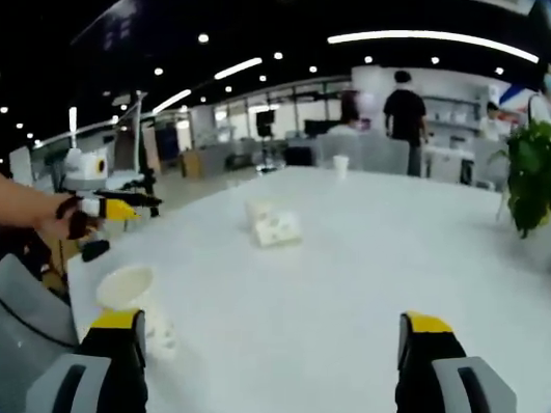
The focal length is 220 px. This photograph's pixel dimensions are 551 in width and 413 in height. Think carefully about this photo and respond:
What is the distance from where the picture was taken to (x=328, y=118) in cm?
522.6

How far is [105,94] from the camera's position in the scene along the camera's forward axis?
3438 mm

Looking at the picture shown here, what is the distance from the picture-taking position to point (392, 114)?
6.674ft

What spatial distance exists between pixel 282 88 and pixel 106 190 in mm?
6003

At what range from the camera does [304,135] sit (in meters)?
5.352

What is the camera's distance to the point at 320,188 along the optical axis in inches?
31.91

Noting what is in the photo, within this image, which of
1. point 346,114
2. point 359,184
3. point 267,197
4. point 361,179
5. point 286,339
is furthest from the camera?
point 346,114

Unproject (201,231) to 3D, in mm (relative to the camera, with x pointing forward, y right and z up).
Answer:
(532, -186, -63)

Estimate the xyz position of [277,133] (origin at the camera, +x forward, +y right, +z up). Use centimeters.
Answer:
(583.2, 6.5, 201.8)

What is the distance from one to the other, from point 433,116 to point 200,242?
4953mm

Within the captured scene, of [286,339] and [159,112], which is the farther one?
[159,112]

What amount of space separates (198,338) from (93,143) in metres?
6.701

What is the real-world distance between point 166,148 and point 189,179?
1253mm

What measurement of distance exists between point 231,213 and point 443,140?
15.690 feet

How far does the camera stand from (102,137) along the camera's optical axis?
450.9 cm

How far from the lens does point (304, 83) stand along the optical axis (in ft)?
16.831

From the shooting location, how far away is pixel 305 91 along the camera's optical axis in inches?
205.18

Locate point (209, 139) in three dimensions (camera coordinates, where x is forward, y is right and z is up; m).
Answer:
(5.677, -1.812, 1.861)

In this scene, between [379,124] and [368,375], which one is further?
[379,124]

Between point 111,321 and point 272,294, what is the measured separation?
10.12 inches

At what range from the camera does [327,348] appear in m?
0.205

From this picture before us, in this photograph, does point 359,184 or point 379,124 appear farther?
point 379,124

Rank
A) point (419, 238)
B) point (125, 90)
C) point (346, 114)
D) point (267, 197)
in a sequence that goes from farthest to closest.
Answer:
point (125, 90)
point (346, 114)
point (267, 197)
point (419, 238)
